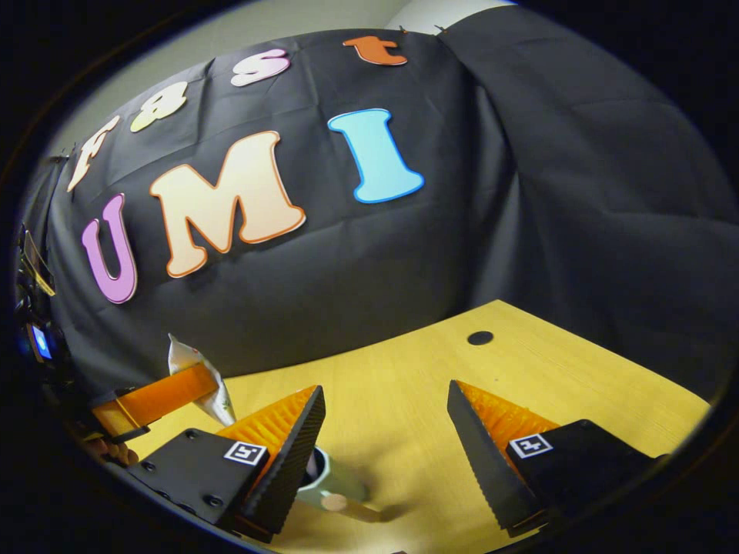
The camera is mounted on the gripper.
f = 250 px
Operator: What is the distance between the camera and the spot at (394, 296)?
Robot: About 554 millimeters
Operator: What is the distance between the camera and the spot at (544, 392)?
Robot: About 213 millimeters
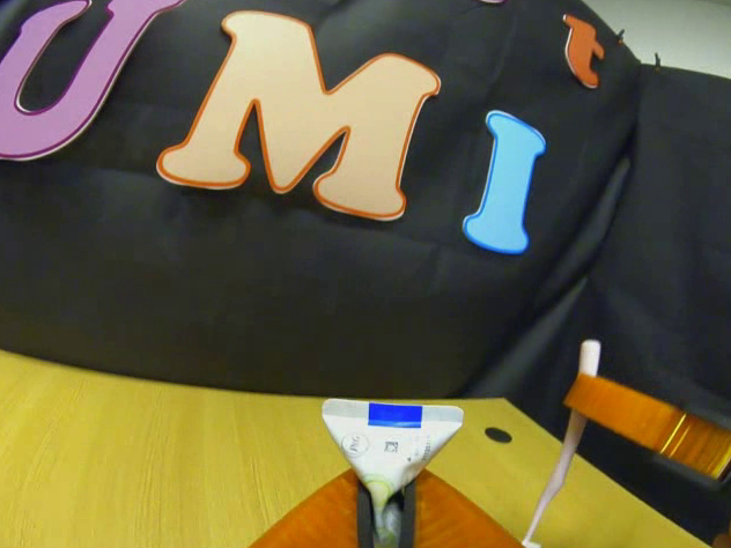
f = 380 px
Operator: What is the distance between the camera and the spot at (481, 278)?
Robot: About 630 millimeters
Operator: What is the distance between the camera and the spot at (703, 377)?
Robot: About 505 millimeters
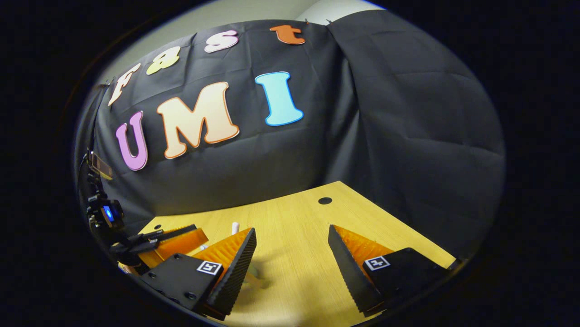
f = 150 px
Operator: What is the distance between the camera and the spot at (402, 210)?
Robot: About 537 millimeters
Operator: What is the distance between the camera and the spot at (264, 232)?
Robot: About 384 millimeters
